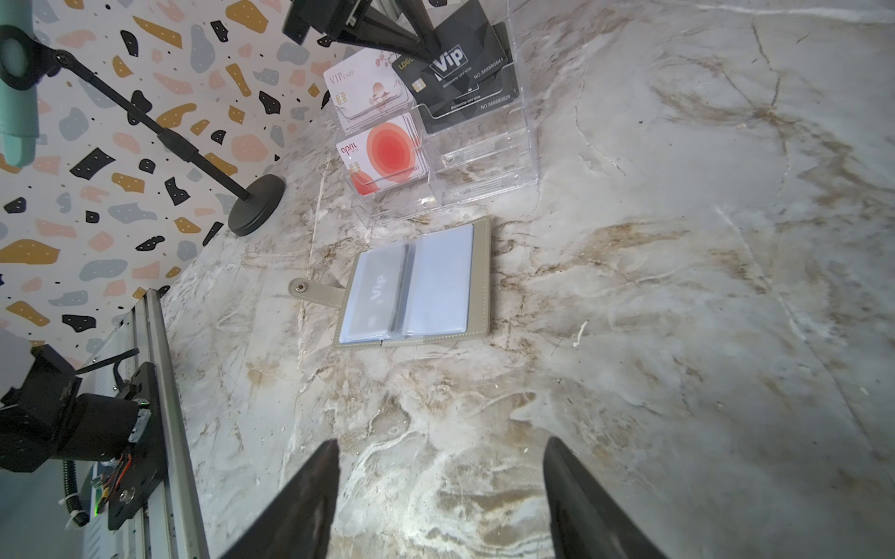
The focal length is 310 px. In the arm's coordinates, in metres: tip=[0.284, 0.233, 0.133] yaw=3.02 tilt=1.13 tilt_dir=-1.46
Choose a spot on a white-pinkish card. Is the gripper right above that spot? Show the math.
White-pinkish card: pixel (368, 92)
Where the gripper would land: (530, 486)
Error right in the picture ≈ -0.094 m
Error up in the picture ≈ 0.316 m
Picture right, in the arm's axes = (cos(yaw), sin(yaw)) = (cos(3.02), sin(3.02)) = (-0.993, 0.121)
Picture up, in the arm's axes = (-sin(yaw), cos(yaw)) = (-0.121, -0.993)
Move = error right × picture right + error up × picture up = -0.094 × (-0.993, 0.121) + 0.316 × (-0.121, -0.993) = (0.055, -0.325) m
New position = tip + move = (0.284, 0.233) + (0.055, -0.325) = (0.339, -0.092) m
Distance to move = √(0.055² + (-0.325)²) = 0.330 m
Lined up (within 0.02 m)? 0.330 ≥ 0.02, so no
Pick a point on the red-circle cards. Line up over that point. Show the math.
Red-circle cards: pixel (387, 154)
Where the gripper would land: (530, 486)
Error right in the picture ≈ -0.091 m
Error up in the picture ≈ 0.268 m
Picture right, in the arm's axes = (cos(yaw), sin(yaw)) = (cos(3.02), sin(3.02)) = (-0.993, 0.121)
Picture up, in the arm's axes = (-sin(yaw), cos(yaw)) = (-0.121, -0.993)
Move = error right × picture right + error up × picture up = -0.091 × (-0.993, 0.121) + 0.268 × (-0.121, -0.993) = (0.058, -0.277) m
New position = tip + move = (0.284, 0.233) + (0.058, -0.277) = (0.342, -0.044) m
Distance to move = √(0.058² + (-0.277)²) = 0.283 m
Lined up to begin with (within 0.02 m)? 0.283 ≥ 0.02, so no
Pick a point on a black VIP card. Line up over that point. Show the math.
Black VIP card: pixel (457, 58)
Where the gripper would land: (530, 486)
Error right in the picture ≈ 0.006 m, after correcting for the viewing angle (in raw pixels, the point is left of the landing spot)
Error up in the picture ≈ 0.272 m
Picture right, in the arm's axes = (cos(yaw), sin(yaw)) = (cos(3.02), sin(3.02)) = (-0.993, 0.121)
Picture up, in the arm's axes = (-sin(yaw), cos(yaw)) = (-0.121, -0.993)
Move = error right × picture right + error up × picture up = 0.006 × (-0.993, 0.121) + 0.272 × (-0.121, -0.993) = (-0.039, -0.269) m
New position = tip + move = (0.284, 0.233) + (-0.039, -0.269) = (0.245, -0.036) m
Distance to move = √((-0.039)² + (-0.269)²) = 0.272 m
Lined up to begin with (within 0.02 m)? 0.272 ≥ 0.02, so no
